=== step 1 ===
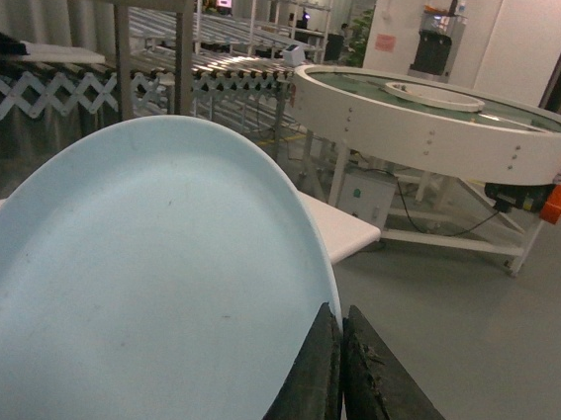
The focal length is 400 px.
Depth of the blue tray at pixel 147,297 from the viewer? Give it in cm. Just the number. 14.8
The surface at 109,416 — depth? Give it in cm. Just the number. 13.4
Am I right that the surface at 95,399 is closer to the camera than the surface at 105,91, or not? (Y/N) Y
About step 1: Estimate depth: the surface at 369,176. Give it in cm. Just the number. 193.5
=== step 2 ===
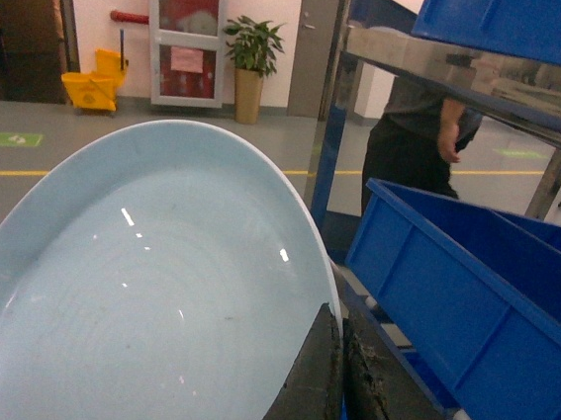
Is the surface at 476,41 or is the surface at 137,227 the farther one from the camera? surface at 476,41
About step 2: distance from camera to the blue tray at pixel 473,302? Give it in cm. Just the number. 48.4
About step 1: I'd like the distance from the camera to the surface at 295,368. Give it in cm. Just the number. 7.5
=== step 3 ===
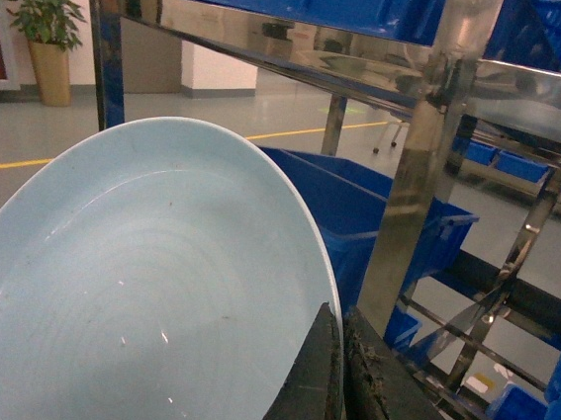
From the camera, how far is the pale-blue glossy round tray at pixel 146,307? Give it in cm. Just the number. 14.9
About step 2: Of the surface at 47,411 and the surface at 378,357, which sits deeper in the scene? surface at 47,411
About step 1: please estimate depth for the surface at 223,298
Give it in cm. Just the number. 13.3
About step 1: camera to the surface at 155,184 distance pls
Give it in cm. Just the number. 16.4
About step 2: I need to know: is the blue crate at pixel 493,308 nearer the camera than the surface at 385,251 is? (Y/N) Y
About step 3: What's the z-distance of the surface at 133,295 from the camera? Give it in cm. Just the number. 15.4
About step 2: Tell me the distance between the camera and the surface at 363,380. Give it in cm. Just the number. 7.3
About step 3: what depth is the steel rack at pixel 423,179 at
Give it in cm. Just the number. 31.9
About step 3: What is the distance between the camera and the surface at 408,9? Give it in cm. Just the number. 37.4
